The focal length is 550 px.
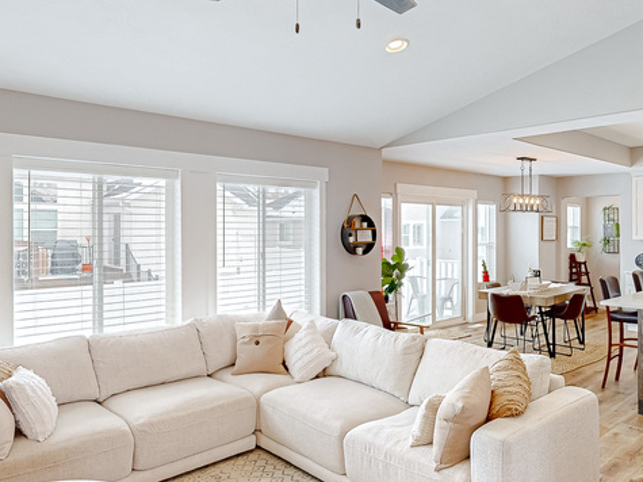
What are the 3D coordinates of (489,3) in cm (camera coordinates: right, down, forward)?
(102, -145, 328)

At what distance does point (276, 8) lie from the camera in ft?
10.3

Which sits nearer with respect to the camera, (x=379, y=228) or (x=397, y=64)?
(x=397, y=64)

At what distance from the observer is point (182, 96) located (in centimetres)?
404

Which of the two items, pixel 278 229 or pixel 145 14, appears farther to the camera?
pixel 278 229

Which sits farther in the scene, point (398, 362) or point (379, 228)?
point (379, 228)

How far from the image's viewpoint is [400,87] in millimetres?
4343

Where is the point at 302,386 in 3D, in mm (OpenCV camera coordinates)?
(-120, 967, 3704)

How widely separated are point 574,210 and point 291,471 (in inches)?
312

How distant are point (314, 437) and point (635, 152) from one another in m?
6.38

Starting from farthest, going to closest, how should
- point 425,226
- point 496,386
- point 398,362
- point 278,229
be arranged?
1. point 425,226
2. point 278,229
3. point 398,362
4. point 496,386

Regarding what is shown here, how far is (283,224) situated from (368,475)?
2.88 meters

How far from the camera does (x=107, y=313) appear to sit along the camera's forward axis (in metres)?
4.16

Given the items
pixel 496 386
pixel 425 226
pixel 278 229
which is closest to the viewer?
pixel 496 386

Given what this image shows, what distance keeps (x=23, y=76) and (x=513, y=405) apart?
3401mm

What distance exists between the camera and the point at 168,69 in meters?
3.62

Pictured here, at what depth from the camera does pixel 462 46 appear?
3784 millimetres

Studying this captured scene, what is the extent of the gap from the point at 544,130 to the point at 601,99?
23.9 inches

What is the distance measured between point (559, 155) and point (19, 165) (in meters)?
5.60

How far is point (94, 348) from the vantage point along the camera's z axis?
11.9 ft

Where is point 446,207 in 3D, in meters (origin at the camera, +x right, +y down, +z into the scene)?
(1.85, -0.50, 8.05)

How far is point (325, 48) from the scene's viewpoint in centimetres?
363

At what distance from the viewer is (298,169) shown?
5179 millimetres
